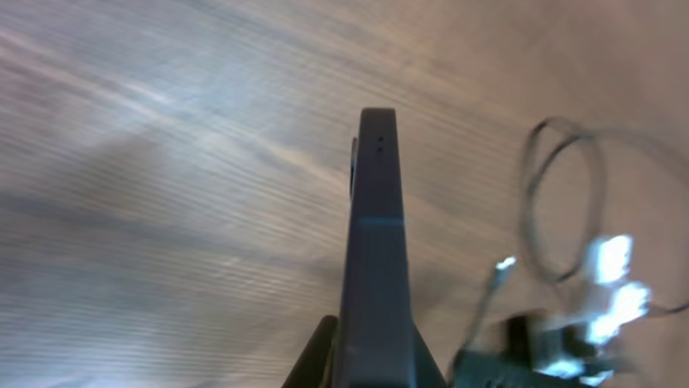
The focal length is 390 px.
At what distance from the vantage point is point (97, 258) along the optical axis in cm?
21.5

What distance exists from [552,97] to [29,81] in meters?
0.467

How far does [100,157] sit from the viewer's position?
0.211m

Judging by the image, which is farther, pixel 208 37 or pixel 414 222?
pixel 414 222

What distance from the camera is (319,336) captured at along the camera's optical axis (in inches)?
3.18

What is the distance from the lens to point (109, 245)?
0.217m

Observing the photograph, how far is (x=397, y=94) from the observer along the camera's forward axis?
318 mm

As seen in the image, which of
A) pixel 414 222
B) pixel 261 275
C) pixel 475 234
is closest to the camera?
pixel 261 275

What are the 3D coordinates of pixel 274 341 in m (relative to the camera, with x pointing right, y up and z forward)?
(-0.050, -0.106, 0.278)

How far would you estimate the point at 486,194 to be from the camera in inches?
15.40

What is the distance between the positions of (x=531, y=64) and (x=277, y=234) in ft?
1.075

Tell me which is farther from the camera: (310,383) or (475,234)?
(475,234)

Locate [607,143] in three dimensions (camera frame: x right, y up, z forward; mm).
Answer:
(362, 69, 526)

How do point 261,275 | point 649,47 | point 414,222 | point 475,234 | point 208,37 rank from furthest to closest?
point 649,47 → point 475,234 → point 414,222 → point 261,275 → point 208,37

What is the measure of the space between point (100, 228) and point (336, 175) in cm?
15.4

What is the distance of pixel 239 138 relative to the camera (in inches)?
9.88

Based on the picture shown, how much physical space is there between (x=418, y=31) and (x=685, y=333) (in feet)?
2.771

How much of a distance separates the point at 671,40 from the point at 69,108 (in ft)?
2.611

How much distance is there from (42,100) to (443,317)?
0.346 m

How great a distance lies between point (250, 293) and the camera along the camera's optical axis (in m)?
0.265

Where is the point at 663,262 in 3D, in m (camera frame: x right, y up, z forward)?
(0.576, -0.124, 0.685)

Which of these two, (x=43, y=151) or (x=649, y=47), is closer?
(x=43, y=151)

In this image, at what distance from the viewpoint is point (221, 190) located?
24.8 centimetres
